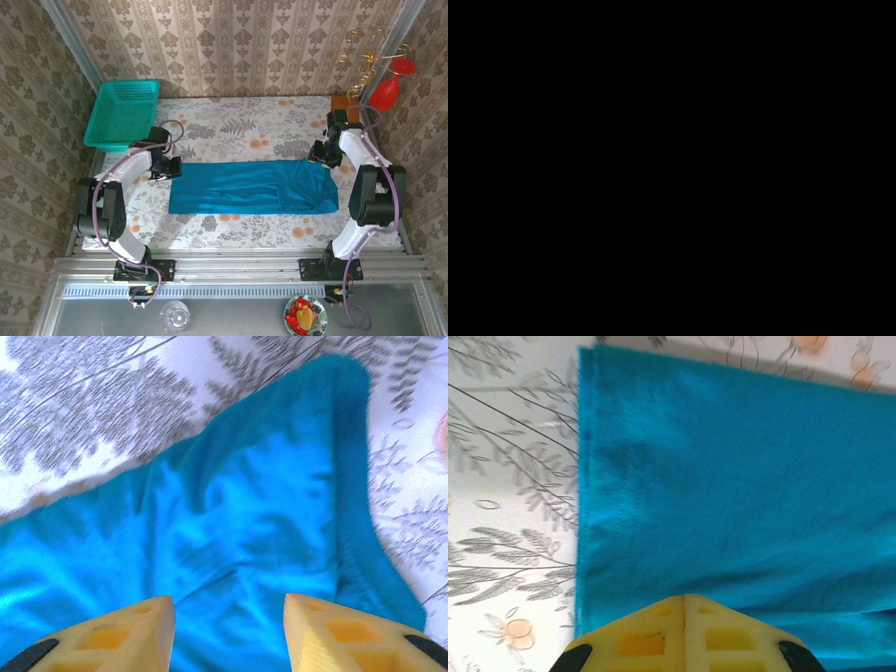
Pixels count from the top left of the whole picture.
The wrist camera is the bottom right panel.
Say which is nearer to the lens: the point at (x=600, y=342) or the point at (x=767, y=579). Answer: From the camera's viewpoint, the closer of the point at (x=600, y=342) and the point at (x=767, y=579) is the point at (x=600, y=342).
Say which is nearer to the lens: the cloth seen at (x=753, y=472) or the point at (x=499, y=415). Answer: From the camera's viewpoint, the closer of the cloth seen at (x=753, y=472) and the point at (x=499, y=415) is the point at (x=499, y=415).
Say which is nearer to the lens: the point at (x=748, y=468) or the point at (x=505, y=347). Answer: From the camera's viewpoint, the closer of the point at (x=748, y=468) and the point at (x=505, y=347) is the point at (x=505, y=347).
Camera distance of the point at (x=866, y=448)? Answer: The distance from the camera to the point at (x=866, y=448) comes out to 143 mm.
